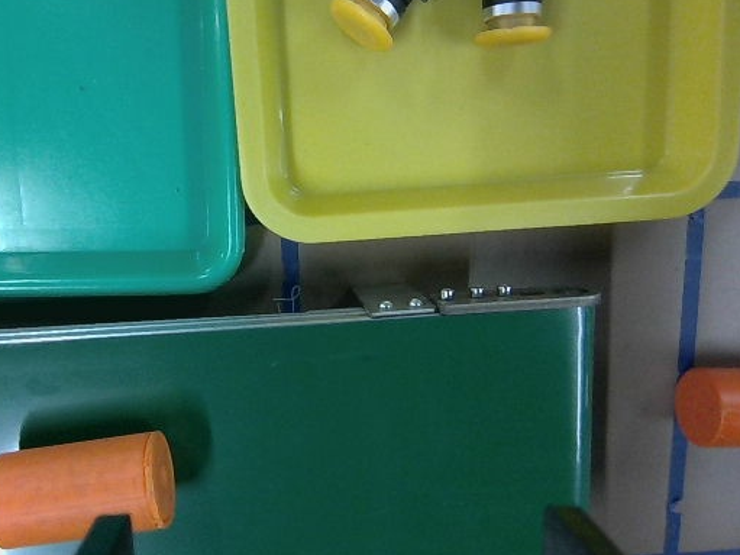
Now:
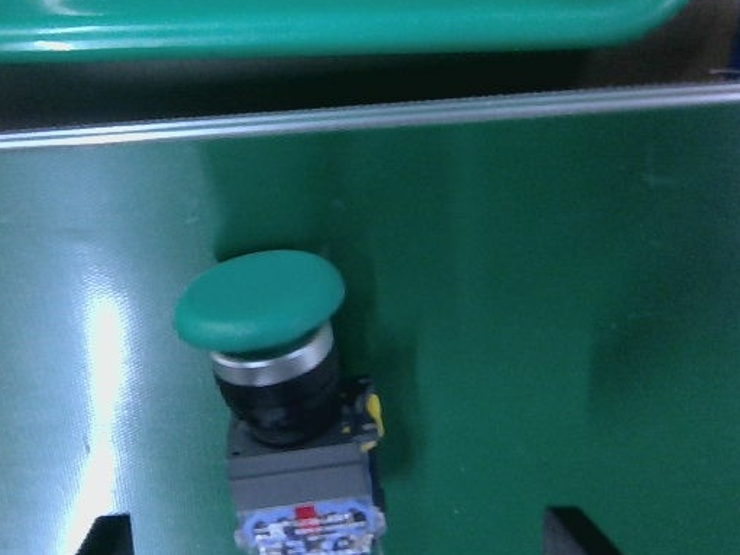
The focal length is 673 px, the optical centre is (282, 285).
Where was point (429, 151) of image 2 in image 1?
[80, 352]
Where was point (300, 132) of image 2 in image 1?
[20, 344]
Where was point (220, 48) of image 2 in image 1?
[2, 293]
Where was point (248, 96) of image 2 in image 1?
[28, 310]
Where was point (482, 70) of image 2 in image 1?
[154, 298]
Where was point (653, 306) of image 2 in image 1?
[196, 424]
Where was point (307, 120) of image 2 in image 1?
[26, 337]
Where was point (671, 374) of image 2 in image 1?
[212, 459]
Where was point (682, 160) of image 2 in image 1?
[195, 356]
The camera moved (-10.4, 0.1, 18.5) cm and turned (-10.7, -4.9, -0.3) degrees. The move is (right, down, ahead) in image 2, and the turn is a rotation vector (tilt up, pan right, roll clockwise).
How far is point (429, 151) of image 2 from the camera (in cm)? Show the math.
Same point in image 1: (80, 352)
Lens distortion: small
With the camera's turn undone = (80, 352) rotated by (10.7, 4.9, 0.3) degrees = (142, 225)
Parallax in x = 142 − 429 = -287 px
Pixels from centre = 142 − 282 = -140 px
Depth = (focal length × move right − pixels from centre × move ahead) ÷ parallax = (673 × (-10.4) − (-140) × 18.5) ÷ (-287) = (-6999.2 − (-2590)) ÷ (-287) = -4409.2 ÷ (-287) = 15.4 cm
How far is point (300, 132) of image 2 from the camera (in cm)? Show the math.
Same point in image 1: (20, 344)
Lens distortion: small
With the camera's turn undone = (20, 344) rotated by (10.7, 4.9, 0.3) degrees = (84, 217)
Parallax in x = 84 − 300 = -216 px
Pixels from centre = 84 − 282 = -198 px
Depth = (focal length × move right − pixels from centre × move ahead) ÷ parallax = (673 × (-10.4) − (-198) × 18.5) ÷ (-216) = (-6999.2 − (-3663)) ÷ (-216) = -3336.2 ÷ (-216) = 15.4 cm
